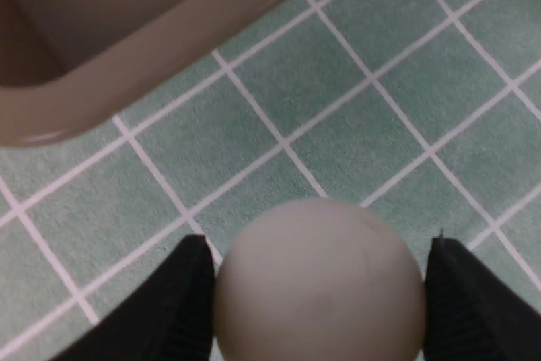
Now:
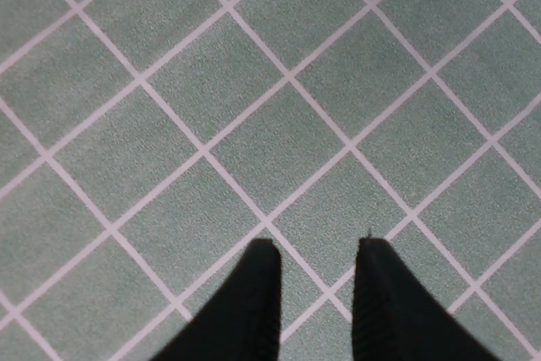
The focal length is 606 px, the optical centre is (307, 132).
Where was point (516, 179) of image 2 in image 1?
out of view
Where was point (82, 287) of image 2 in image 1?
out of view
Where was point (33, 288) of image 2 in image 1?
out of view
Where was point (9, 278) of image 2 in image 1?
out of view
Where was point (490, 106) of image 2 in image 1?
out of view
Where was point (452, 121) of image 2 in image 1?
out of view
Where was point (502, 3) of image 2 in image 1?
out of view
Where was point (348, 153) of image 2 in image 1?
out of view
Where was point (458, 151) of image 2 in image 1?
out of view
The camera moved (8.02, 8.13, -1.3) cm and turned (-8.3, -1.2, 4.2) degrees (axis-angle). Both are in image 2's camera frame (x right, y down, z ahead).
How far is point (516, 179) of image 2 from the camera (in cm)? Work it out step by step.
In image 1: out of view, so can't triangulate
Depth by eye ≈ 26.2 cm
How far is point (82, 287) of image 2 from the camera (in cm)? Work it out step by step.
In image 1: out of view, so can't triangulate
Depth by eye ≈ 24.0 cm
